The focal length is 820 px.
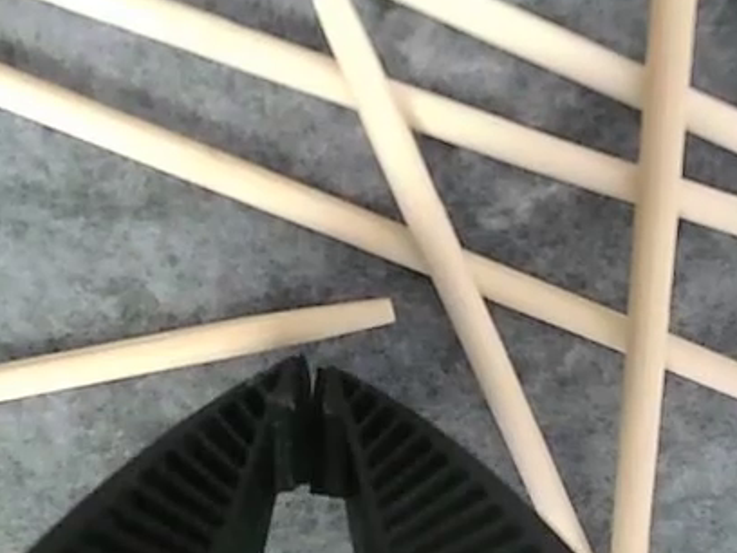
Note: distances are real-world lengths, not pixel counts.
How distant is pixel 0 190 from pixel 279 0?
1.84 inches

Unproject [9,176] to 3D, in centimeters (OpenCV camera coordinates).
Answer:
(-5.0, -1.4, 11.2)

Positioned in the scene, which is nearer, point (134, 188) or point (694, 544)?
point (134, 188)

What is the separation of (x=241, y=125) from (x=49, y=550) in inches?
2.35

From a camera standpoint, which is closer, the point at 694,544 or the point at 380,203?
the point at 380,203

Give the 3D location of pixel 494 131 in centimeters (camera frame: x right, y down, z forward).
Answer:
(1.8, -2.1, 11.5)

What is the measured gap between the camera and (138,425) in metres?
0.125

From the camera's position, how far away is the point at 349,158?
0.387 feet

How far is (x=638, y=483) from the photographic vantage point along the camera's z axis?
0.435 ft

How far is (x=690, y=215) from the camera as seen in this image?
0.123 meters

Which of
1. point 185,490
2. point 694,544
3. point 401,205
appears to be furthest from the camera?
point 694,544

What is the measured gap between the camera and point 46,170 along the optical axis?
4.44 inches

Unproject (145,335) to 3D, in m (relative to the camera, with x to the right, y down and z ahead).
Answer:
(-0.033, 0.009, 0.121)

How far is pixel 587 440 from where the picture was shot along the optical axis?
0.444 ft

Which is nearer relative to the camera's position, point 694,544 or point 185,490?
point 185,490

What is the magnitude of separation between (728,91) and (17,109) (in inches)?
3.99

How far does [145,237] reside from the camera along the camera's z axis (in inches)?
4.61

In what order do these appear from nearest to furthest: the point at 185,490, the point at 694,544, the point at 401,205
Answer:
the point at 185,490 < the point at 401,205 < the point at 694,544

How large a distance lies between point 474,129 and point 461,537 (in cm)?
5.5

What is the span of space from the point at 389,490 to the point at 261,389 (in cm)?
2.4

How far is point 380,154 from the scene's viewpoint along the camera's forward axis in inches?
4.48

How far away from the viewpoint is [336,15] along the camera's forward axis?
0.107 metres
